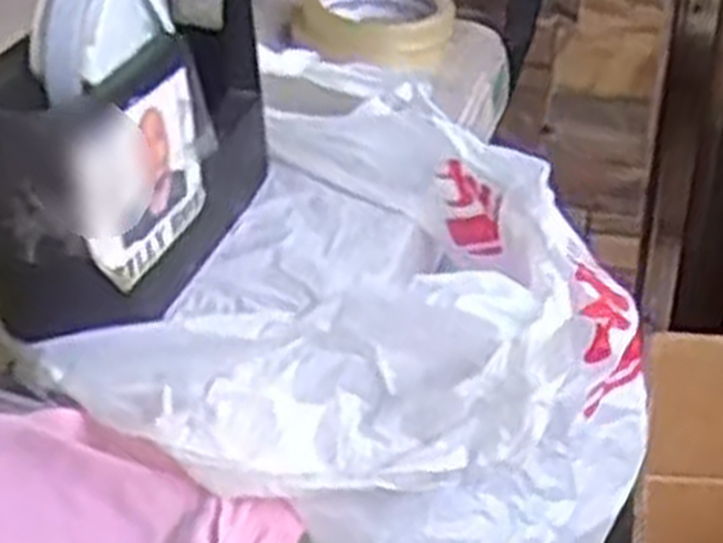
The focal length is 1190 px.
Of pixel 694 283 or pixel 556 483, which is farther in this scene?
pixel 694 283

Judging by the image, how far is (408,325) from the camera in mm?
423

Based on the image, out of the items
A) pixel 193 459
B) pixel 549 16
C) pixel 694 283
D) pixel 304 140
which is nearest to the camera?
pixel 193 459

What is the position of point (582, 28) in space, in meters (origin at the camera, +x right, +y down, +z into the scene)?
(0.162, -0.178, 0.869)

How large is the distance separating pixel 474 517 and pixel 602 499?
0.065 m

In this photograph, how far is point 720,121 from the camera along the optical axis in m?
1.001

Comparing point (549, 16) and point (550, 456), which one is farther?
point (549, 16)

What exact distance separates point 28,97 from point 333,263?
0.145 metres

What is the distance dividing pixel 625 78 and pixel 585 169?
0.268 feet

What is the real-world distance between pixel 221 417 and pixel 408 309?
75mm

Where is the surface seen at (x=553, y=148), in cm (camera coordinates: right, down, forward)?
(14.9, -9.5, 91.7)

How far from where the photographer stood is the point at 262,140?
59.2 cm

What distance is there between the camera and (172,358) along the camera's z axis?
43.9cm

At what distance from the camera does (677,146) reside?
50.15 inches

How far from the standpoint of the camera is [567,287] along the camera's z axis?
0.445 m

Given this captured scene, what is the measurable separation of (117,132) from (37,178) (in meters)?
0.043

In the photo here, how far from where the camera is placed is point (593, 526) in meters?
0.461

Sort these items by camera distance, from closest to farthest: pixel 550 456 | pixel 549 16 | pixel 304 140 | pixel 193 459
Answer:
pixel 193 459, pixel 550 456, pixel 304 140, pixel 549 16

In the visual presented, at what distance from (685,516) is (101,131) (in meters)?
0.593

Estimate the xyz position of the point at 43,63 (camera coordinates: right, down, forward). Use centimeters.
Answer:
(-11.6, -7.6, 46.1)

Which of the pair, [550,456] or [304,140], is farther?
[304,140]

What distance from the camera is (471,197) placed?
1.892 feet

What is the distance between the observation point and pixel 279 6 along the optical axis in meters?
0.818
